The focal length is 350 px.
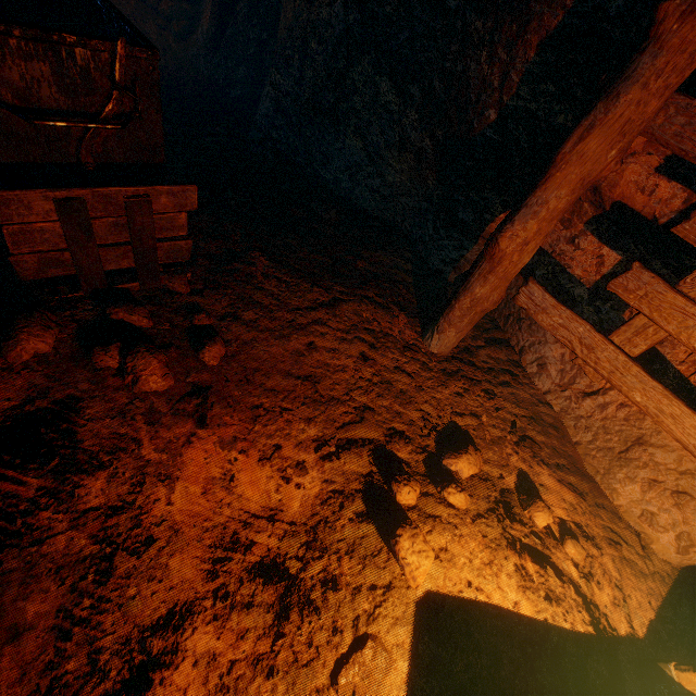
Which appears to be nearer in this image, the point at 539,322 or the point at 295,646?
the point at 295,646

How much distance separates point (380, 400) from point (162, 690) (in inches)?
83.3

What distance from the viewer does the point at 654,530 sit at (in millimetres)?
2773

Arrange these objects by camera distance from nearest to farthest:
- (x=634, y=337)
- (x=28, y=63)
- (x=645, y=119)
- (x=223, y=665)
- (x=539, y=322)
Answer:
(x=223, y=665), (x=28, y=63), (x=645, y=119), (x=634, y=337), (x=539, y=322)

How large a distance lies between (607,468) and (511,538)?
54.0 inches

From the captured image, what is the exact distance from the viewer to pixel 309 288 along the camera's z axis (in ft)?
11.1

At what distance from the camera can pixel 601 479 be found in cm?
307

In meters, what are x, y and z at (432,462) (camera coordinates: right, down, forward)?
(0.67, 0.92, 2.79)

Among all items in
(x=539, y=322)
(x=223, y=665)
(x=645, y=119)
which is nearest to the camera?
(x=223, y=665)

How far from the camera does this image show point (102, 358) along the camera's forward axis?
2246mm

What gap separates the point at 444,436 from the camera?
9.84ft

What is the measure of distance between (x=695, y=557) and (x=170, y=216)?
4.71m

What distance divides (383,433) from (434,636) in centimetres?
128

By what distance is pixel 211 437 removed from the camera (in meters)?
2.36

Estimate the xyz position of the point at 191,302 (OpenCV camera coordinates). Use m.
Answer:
(-1.30, -0.38, 2.91)

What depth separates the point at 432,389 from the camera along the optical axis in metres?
3.29

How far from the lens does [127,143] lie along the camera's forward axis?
2342 millimetres

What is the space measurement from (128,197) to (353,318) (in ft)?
6.58

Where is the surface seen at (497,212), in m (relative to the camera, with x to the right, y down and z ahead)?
(1.53, -1.39, 3.56)

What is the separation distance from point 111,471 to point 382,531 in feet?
5.49

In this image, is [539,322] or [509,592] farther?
[539,322]

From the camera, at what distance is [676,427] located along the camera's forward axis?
2.52 m

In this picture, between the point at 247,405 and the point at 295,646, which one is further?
the point at 247,405
